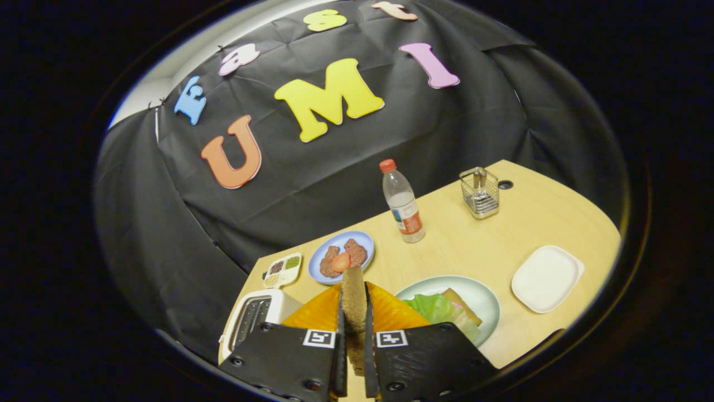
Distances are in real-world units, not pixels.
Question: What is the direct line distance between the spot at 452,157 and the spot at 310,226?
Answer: 69.7cm

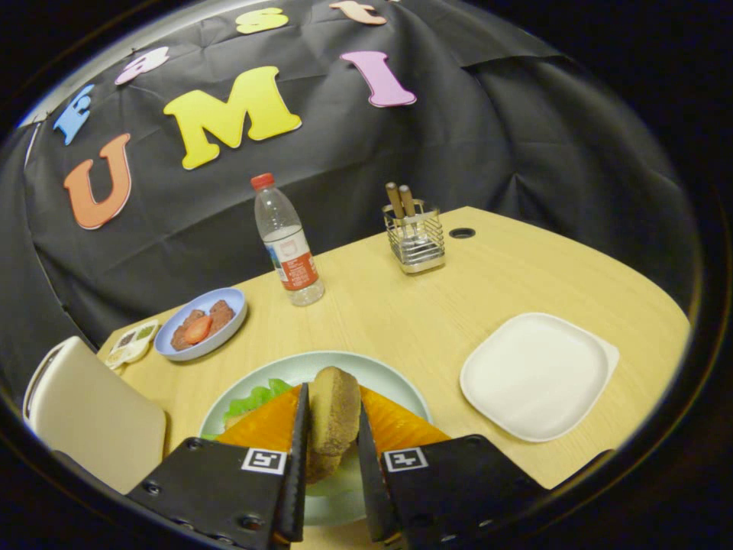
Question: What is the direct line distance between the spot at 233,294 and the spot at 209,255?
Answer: 25.9cm

